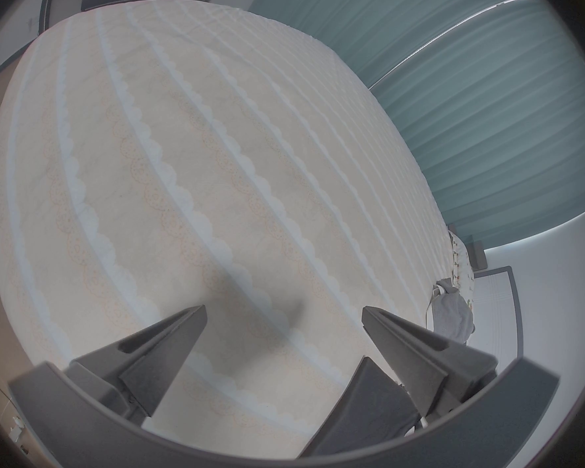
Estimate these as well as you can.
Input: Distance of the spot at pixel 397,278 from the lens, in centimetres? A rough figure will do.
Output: 31 cm
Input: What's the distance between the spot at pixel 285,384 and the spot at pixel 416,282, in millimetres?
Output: 406 mm
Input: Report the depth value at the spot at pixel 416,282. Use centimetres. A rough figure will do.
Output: 38 cm
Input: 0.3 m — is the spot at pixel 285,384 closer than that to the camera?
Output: yes
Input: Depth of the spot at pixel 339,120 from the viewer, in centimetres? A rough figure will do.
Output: 35 cm
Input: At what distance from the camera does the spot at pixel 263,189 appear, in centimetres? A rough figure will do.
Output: 18 cm
